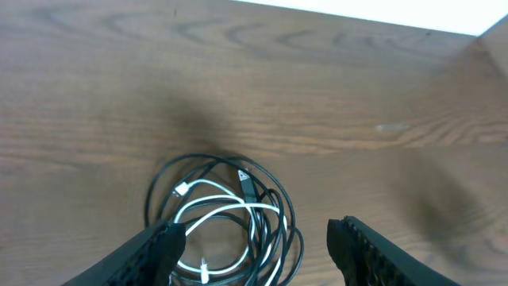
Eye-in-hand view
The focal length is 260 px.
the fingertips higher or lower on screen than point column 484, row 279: higher
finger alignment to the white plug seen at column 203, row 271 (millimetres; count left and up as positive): [60, -192]
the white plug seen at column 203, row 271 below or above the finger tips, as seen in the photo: below
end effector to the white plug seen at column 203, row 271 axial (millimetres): 131
